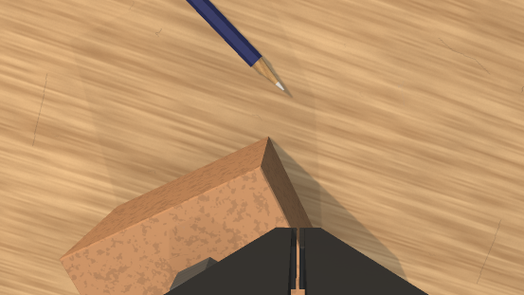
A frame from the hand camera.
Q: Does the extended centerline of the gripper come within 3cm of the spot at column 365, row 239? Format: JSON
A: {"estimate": false}
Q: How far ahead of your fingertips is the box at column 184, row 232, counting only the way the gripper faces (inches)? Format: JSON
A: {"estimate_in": 3.4}
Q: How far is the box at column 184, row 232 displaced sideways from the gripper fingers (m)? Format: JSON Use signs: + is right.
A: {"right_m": -0.057}
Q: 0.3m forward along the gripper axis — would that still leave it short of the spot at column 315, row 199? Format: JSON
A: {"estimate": false}
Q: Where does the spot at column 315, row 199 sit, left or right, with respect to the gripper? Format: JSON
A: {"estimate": "right"}
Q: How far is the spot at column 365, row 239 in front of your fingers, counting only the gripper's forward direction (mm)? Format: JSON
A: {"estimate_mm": 172}
